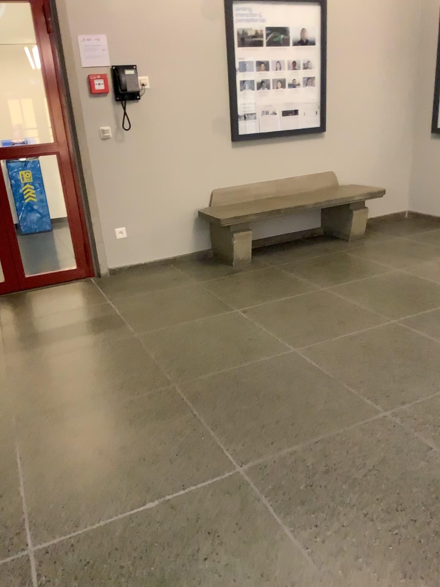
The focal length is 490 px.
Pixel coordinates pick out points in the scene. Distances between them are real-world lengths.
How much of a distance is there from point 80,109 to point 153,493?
9.82 ft

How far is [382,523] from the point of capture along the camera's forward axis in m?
1.50

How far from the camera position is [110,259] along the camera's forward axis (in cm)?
412

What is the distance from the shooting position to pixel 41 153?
12.1ft

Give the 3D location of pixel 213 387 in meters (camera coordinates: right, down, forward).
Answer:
(-0.03, 0.45, 2.32)

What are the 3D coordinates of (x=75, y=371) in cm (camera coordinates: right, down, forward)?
(-76, 41, 256)

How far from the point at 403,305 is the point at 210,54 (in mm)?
2551

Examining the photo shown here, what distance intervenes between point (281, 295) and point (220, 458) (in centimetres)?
172

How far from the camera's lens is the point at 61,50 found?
350 centimetres

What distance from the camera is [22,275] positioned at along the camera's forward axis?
12.7ft

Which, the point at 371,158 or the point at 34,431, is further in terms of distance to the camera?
the point at 371,158

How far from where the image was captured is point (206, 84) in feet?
13.2

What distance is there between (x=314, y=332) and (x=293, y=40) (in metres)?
2.81

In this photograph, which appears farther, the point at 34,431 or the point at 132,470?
the point at 34,431

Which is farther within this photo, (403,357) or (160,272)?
(160,272)

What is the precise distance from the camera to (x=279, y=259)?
4.22 m

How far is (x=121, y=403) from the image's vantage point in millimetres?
2235

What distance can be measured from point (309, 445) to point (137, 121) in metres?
2.97

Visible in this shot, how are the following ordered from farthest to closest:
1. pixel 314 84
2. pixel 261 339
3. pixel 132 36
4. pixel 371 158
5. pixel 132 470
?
pixel 371 158, pixel 314 84, pixel 132 36, pixel 261 339, pixel 132 470

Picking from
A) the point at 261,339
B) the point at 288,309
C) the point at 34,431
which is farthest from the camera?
the point at 288,309

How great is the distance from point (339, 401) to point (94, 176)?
270 cm

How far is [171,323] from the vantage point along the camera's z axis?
3.07m

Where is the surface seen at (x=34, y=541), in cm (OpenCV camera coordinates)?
(-58, 78, 154)
